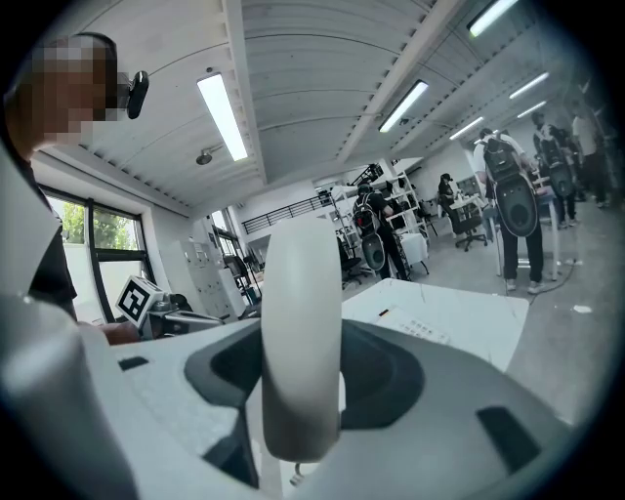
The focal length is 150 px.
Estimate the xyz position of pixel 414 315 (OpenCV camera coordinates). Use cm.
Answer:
(37.2, 22.7, 41.1)

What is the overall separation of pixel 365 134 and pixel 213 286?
420.0cm

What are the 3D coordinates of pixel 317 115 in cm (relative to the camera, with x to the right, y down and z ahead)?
(19.5, -207.6, 181.6)

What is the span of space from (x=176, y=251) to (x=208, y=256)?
2.403 feet

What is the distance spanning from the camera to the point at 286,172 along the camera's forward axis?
312.4cm

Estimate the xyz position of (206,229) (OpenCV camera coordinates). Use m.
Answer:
(-2.674, -0.559, 3.548)

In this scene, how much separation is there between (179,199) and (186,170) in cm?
89.7

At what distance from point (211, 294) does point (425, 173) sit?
6.68 meters

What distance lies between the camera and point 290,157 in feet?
8.84

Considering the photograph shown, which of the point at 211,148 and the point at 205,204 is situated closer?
the point at 211,148

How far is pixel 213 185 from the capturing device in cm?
247.4

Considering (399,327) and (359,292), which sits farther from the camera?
(359,292)

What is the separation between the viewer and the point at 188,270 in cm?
171.0

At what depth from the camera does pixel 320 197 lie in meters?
4.62

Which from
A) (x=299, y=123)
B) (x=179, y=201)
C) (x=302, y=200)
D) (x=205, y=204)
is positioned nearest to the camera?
(x=299, y=123)

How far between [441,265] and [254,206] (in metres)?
4.83

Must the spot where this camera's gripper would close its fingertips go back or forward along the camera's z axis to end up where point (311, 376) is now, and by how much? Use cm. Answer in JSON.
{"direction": "back", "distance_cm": 4.4}

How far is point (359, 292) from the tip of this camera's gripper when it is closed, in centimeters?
258.5

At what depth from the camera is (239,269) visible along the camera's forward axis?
13.944 ft

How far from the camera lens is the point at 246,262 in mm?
3538

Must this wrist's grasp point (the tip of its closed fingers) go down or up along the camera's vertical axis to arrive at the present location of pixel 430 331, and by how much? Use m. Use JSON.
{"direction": "down", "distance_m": 0.159}

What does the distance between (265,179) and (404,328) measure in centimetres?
314.7

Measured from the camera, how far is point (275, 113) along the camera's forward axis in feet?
5.11

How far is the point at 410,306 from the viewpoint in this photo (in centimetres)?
47.1

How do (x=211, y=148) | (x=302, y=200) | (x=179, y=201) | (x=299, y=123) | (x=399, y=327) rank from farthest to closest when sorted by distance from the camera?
1. (x=302, y=200)
2. (x=179, y=201)
3. (x=299, y=123)
4. (x=211, y=148)
5. (x=399, y=327)

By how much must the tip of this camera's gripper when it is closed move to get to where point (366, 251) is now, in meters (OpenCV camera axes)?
(0.797, -0.028, 1.710)

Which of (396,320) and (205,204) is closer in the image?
(396,320)
